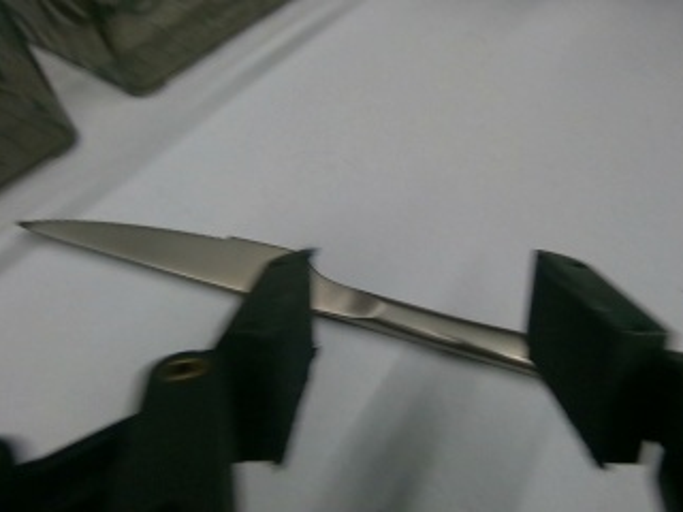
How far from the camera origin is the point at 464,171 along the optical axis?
190 mm

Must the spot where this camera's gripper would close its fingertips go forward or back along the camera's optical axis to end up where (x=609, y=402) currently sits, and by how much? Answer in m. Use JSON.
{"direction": "back", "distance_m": 0.044}

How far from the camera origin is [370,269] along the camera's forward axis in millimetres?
162

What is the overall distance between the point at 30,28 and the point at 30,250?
0.12m

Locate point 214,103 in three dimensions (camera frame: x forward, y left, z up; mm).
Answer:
(215, 57, 69)

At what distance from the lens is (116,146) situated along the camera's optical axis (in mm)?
199

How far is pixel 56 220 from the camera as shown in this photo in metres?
0.17

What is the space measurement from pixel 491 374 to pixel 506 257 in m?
0.05

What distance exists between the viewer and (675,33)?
0.25 metres

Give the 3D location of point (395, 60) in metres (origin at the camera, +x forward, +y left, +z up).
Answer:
(0.234, -0.028, 0.100)

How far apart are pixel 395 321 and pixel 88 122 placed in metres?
0.16

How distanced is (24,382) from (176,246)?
0.190 feet

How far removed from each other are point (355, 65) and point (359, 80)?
1.3 centimetres

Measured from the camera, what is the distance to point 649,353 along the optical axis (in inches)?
2.54

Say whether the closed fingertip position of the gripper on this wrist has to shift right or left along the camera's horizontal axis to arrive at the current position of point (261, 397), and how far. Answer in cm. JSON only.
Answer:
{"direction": "left", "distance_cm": 3.2}

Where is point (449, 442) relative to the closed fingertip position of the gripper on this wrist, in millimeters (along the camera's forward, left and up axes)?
(16, -11, -45)

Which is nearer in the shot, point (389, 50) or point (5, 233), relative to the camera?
point (5, 233)

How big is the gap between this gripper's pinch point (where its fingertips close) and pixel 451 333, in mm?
36

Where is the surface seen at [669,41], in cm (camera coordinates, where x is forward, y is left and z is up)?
(24.7, -18.7, 12.3)

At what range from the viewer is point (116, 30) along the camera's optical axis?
0.19 m

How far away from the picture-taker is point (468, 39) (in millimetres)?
247

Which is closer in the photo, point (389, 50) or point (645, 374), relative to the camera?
point (645, 374)

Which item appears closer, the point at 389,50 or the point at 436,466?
the point at 436,466

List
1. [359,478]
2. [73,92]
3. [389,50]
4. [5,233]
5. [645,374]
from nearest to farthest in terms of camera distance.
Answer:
1. [645,374]
2. [359,478]
3. [5,233]
4. [73,92]
5. [389,50]

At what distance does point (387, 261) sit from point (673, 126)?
160 mm

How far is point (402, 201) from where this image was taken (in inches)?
7.10

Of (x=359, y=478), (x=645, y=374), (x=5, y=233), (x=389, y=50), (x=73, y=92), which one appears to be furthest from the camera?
(x=389, y=50)
